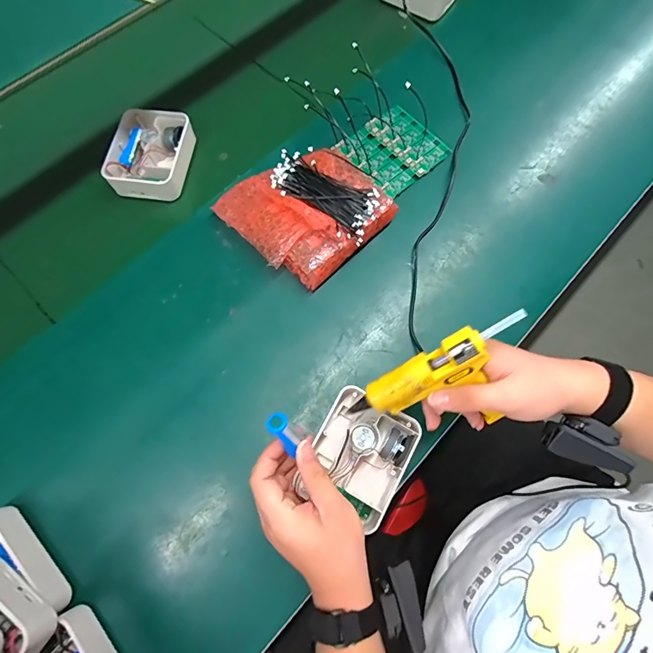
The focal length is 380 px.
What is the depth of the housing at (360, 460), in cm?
42.6
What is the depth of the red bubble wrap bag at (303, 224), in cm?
51.9
